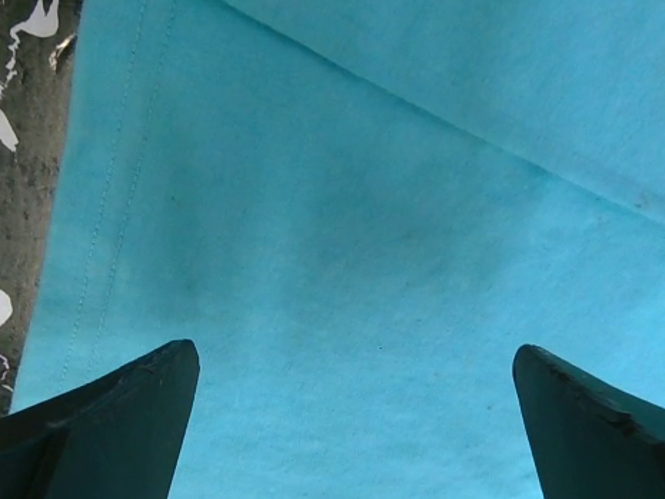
Euclidean the surface at <103, 125>–the surface at <326, 456>	126 millimetres.
the surface at <322, 120> range from camera	146 millimetres.
the surface at <198, 488> ↔ the surface at <322, 120> distance	130 millimetres.
distance from camera to the surface at <326, 456>	190 millimetres.
